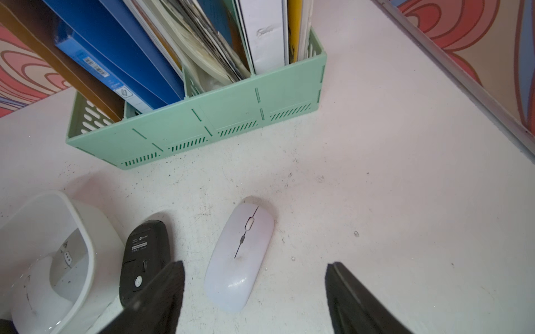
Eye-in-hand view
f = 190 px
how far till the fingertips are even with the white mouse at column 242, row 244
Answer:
About 9.2 centimeters
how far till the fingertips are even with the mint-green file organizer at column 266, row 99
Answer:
About 19.0 centimeters
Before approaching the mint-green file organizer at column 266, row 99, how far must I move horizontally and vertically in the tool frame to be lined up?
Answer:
Right: 0.8 centimeters and up: 5.3 centimeters
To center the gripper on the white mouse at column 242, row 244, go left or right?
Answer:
Left
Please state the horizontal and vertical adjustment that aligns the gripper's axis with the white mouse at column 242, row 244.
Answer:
Left: 2.0 centimeters and down: 8.2 centimeters
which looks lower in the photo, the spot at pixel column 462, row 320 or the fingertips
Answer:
The spot at pixel column 462, row 320
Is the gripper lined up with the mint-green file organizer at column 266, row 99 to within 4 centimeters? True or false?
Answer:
False
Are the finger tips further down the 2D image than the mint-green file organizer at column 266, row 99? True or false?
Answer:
True
